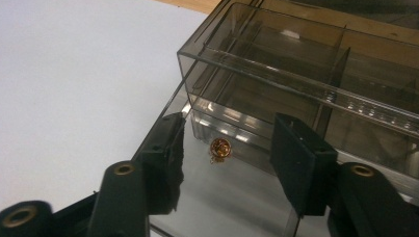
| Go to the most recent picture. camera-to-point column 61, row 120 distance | 22.7 centimetres |
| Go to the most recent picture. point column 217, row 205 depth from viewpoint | 17.9 centimetres |
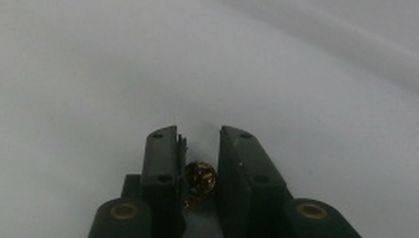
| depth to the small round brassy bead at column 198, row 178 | 9.6 centimetres |
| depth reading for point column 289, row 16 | 15.3 centimetres |
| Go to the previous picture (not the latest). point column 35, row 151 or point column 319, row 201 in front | point column 319, row 201 |
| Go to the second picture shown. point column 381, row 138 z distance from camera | 13.5 centimetres |
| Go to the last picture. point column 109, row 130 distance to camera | 11.8 centimetres |
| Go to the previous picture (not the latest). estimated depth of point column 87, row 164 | 20.1 centimetres |
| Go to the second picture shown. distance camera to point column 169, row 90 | 12.9 centimetres |
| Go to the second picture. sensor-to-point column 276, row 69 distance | 14.0 centimetres |
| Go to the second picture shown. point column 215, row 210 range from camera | 9.5 centimetres |
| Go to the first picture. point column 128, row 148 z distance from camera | 20.7 centimetres |
